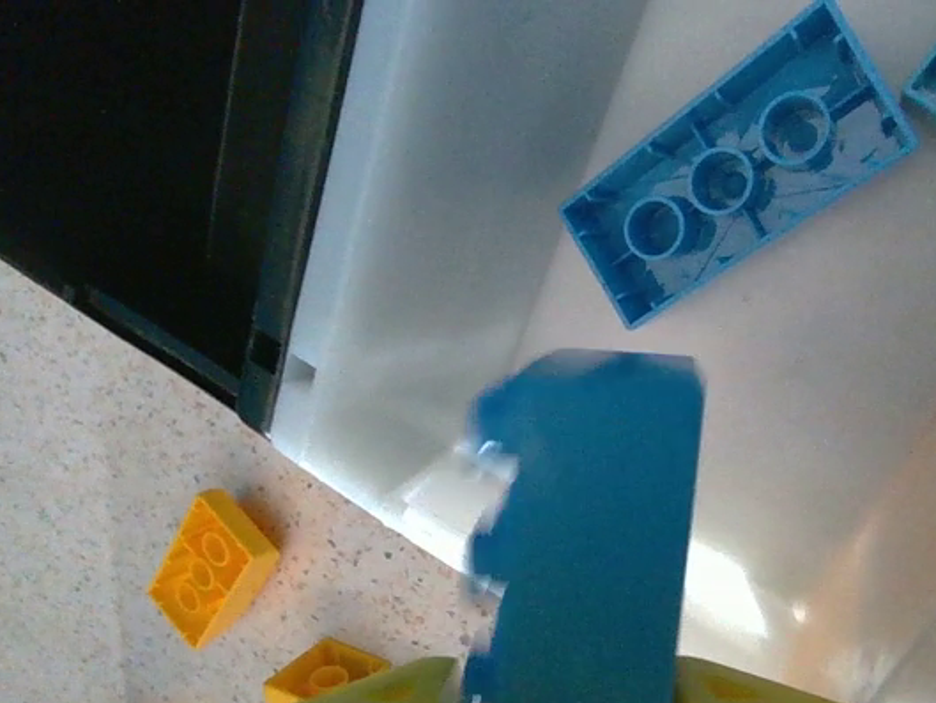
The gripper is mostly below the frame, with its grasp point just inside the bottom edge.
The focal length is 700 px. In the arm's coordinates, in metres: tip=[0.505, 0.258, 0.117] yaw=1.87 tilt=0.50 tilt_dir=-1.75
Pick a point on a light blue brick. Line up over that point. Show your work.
Light blue brick: at (590, 585)
Spot straight below the gripper: (557, 689)
Gap right in the picture ≈ 0.010 m
Gap up in the picture ≈ 0.022 m
Picture right, in the arm's axes = (cos(yaw), sin(yaw)) = (cos(1.87), sin(1.87)) = (-0.295, 0.956)
Picture up, in the arm's axes = (-sin(yaw), cos(yaw)) = (-0.956, -0.295)
Move = gap right × picture right + gap up × picture up = 0.010 × (-0.295, 0.956) + 0.022 × (-0.956, -0.295) = (-0.024, 0.003) m
Goal = tip + move = (0.505, 0.258) + (-0.024, 0.003) = (0.481, 0.261) m
Length of the move = √((-0.024)² + 0.003²) = 0.024 m
Lined up before the move (within 0.02 m)? 0.024 ≥ 0.02, so no
